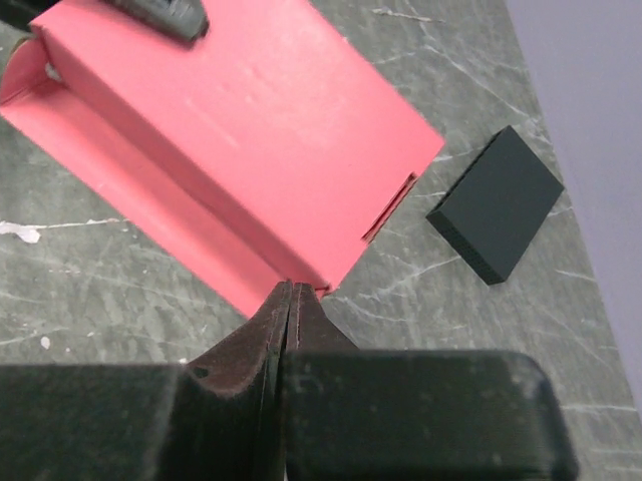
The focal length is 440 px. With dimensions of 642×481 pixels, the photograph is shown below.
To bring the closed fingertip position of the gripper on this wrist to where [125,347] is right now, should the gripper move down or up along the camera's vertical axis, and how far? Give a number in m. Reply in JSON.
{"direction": "down", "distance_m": 0.061}

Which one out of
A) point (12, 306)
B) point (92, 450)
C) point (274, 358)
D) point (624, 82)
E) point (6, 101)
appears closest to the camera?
point (92, 450)

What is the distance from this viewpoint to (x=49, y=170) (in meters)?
0.327

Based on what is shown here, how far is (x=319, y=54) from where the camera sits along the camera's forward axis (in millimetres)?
161

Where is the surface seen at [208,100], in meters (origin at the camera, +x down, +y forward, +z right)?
(-0.046, 0.143, -0.038)

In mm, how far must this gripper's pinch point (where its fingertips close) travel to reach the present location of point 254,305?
21

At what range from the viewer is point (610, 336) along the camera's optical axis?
0.514 m

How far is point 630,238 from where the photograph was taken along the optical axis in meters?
0.494

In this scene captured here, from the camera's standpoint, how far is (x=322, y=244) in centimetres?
15.0

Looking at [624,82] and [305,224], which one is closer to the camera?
[305,224]

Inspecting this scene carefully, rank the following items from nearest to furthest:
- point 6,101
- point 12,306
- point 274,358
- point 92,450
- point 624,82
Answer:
1. point 92,450
2. point 274,358
3. point 6,101
4. point 12,306
5. point 624,82

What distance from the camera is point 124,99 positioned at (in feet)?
0.440

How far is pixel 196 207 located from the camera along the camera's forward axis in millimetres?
159

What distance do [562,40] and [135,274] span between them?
0.559 metres

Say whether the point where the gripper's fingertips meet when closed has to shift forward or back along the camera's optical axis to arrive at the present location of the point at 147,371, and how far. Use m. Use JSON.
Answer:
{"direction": "back", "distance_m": 0.116}

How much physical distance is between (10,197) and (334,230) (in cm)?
28.5

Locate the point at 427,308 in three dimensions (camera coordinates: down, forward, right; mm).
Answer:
(66, 427, 104)

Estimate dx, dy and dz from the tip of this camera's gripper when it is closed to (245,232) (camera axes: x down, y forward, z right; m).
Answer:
(-0.021, 0.007, -0.018)

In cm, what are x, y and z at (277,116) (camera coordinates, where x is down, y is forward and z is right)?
(-4.3, 15.1, -1.5)

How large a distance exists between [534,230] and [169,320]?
0.381 meters

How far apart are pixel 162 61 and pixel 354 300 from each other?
295 mm

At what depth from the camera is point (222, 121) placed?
144mm

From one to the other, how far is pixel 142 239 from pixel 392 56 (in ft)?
1.113

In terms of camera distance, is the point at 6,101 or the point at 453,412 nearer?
the point at 453,412

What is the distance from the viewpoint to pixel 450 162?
19.12 inches

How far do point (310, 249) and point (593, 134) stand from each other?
0.511m

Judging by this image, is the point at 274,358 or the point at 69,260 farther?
the point at 69,260
